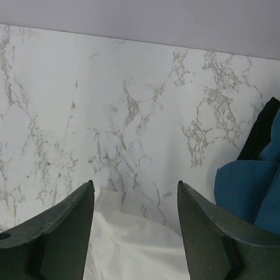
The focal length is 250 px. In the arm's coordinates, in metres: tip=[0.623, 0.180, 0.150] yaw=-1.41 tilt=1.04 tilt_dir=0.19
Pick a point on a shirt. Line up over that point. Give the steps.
Shirt: pixel (133, 257)
Spot straight below the gripper: (140, 194)
Gap right in the image: about -0.008 m
Gap up in the image: about -0.068 m
Image right, in the arm's axes = (cos(yaw), sin(yaw)) = (cos(-1.41), sin(-1.41)) = (0.160, -0.987)
Image up, in the arm's axes = (-sin(yaw), cos(yaw)) = (0.987, 0.160)
Move = gap right * image right + gap up * image up = -0.008 * (0.160, -0.987) + (-0.068) * (0.987, 0.160) = (-0.068, -0.003) m
Target = tip + move = (0.623, 0.180) + (-0.068, -0.003) = (0.555, 0.177) m
Distance to move = sqrt((-0.068)^2 + (-0.003)^2) = 0.068 m
Already lined up (within 0.02 m)? 0.068 >= 0.02, so no
